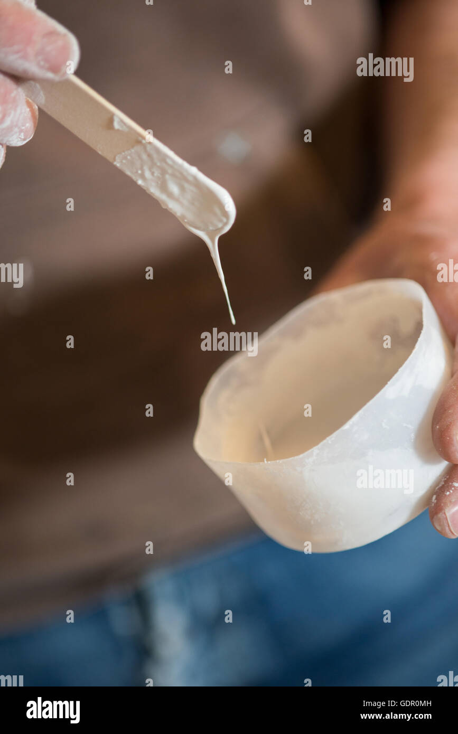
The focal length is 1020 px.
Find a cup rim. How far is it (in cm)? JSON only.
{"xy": [291, 316], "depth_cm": 28.0}
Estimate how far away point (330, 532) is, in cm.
25.1
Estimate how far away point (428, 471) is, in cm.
24.6
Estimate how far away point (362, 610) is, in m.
0.365
